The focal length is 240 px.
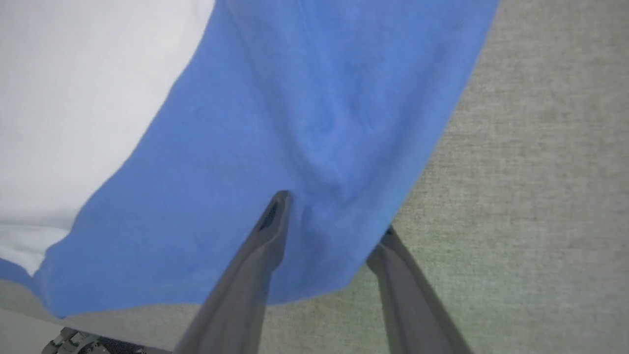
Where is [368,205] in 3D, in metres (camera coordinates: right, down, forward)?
(0.020, 0.011, 0.090)

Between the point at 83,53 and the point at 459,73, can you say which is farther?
the point at 83,53

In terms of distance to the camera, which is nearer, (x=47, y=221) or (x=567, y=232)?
(x=567, y=232)

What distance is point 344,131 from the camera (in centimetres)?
10.1

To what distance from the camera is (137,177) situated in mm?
113

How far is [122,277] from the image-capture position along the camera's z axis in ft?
0.37

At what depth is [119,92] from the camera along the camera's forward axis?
0.11 metres

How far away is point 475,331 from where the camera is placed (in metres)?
0.10

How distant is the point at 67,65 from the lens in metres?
0.12

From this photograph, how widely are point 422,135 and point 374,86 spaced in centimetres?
2.8

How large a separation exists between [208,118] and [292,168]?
4.5cm

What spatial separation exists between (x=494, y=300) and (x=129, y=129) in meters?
0.17

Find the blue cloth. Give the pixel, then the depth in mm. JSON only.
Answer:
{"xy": [304, 113], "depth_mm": 96}

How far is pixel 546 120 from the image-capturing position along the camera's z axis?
96mm

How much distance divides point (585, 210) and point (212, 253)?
0.16m

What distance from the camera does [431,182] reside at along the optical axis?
10.3cm

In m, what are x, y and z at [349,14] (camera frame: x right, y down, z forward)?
(0.014, -0.065, 0.098)
